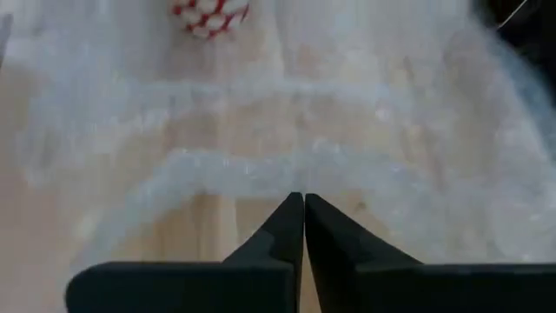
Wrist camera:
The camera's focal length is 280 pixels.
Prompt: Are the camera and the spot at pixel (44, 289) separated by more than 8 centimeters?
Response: yes

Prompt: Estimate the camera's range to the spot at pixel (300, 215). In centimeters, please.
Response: ~8.6 centimeters

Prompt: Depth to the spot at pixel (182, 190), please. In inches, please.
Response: ~6.8 inches

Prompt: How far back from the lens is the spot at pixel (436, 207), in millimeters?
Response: ~158 millimeters

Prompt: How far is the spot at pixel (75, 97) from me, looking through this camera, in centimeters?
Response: ~20.2 centimeters

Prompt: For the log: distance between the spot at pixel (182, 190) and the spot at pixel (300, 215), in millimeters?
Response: ~110 millimeters

